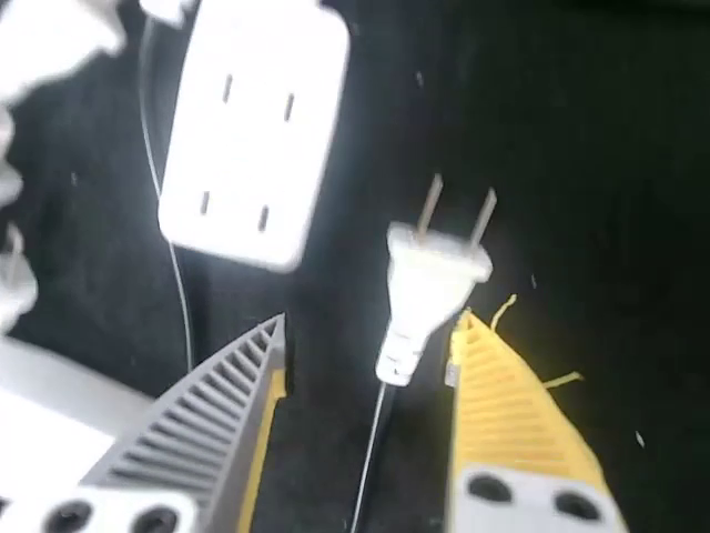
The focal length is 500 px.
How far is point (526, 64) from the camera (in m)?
0.11
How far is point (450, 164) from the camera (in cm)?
12.0
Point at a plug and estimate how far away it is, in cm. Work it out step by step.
Position in the image: (427, 279)
Endpoints: (388, 277), (475, 285)
Size in pixels = sqrt((475 - 388)**2 + (285 - 277)**2) = 87 px
Physical size ~ 2.1 cm
Distance from the camera = focal length * physical size / size in pixels = 500 * 2.1 / 87 = 12.1 cm
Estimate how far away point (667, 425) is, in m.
0.14
